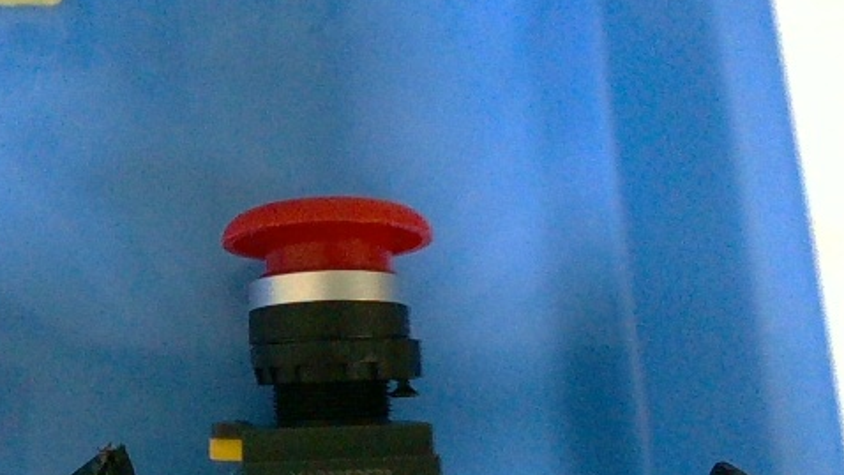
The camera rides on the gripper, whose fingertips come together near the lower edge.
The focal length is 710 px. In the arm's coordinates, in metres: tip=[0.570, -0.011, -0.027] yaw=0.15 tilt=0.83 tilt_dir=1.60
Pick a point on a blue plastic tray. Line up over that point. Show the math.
Blue plastic tray: at (13, 184)
Where the gripper would land: (390, 462)
Offset right in the image ≈ -0.074 m
Offset up in the image ≈ 0.057 m
Image right, in the arm's axes = (cos(yaw), sin(yaw)) = (cos(0.15), sin(0.15)) = (0.989, 0.149)
Image up, in the arm's axes = (-sin(yaw), cos(yaw)) = (-0.149, 0.989)
Move = offset right · image right + offset up · image up = -0.074 · (0.989, 0.149) + 0.057 · (-0.149, 0.989) = (-0.082, 0.045) m
New position = tip + move = (0.570, -0.011) + (-0.082, 0.045) = (0.488, 0.034) m
Length of the move = √((-0.082)² + 0.045²) = 0.094 m
Lined up already (within 0.02 m)? 0.094 ≥ 0.02, so no
